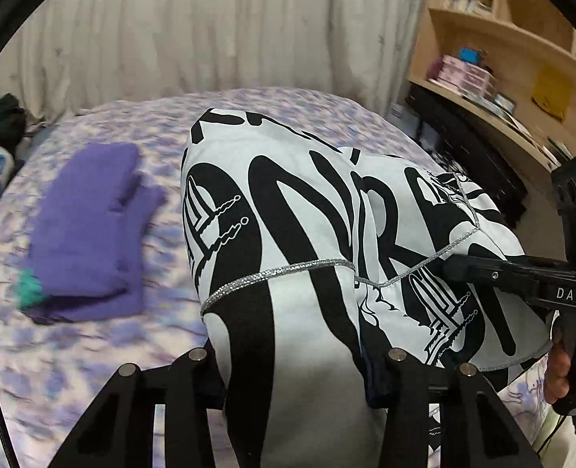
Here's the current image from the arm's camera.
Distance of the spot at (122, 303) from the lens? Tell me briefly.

Around 0.24 m.

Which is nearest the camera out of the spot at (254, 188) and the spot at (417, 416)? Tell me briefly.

The spot at (417, 416) is in front.

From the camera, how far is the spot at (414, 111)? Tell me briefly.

I'd estimate 1.05 m.

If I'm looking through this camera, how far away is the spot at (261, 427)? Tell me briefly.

The camera is 0.06 m from the spot at (261, 427).

